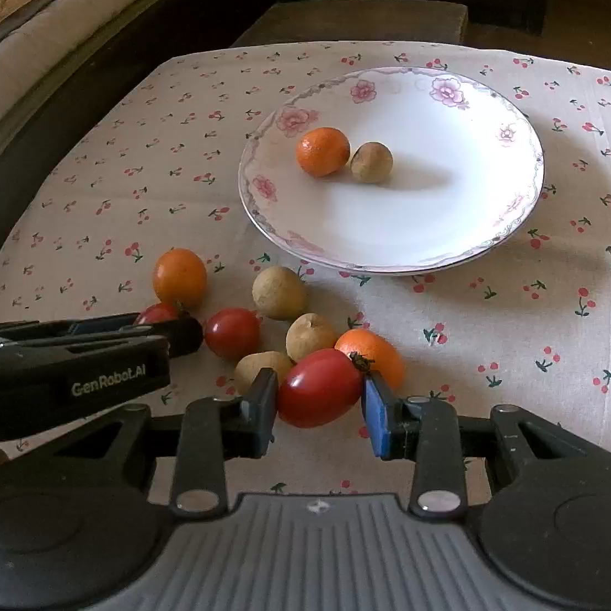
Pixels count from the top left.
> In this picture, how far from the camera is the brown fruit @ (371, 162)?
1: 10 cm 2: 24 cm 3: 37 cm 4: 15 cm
2
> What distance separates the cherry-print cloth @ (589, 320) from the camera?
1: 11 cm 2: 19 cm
2
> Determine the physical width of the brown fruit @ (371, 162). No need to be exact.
3 cm
